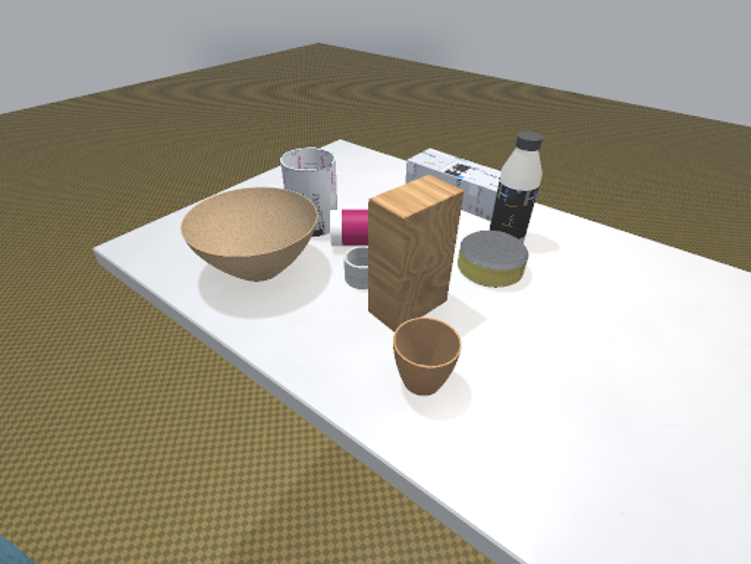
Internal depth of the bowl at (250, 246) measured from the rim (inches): 2.9 inches
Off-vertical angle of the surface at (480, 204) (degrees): 0°
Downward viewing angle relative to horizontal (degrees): 39°
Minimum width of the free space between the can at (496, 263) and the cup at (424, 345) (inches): 5.4 inches
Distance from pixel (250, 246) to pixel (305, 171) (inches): 4.9 inches
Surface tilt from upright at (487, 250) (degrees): 90°
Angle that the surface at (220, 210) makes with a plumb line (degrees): 26°
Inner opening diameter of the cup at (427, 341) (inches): 2.3 inches
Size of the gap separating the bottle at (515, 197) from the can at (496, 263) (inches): 0.5 inches
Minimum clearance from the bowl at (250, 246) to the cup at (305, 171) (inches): 0.4 inches
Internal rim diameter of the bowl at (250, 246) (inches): 6.1 inches
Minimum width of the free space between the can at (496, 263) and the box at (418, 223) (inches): 1.9 inches
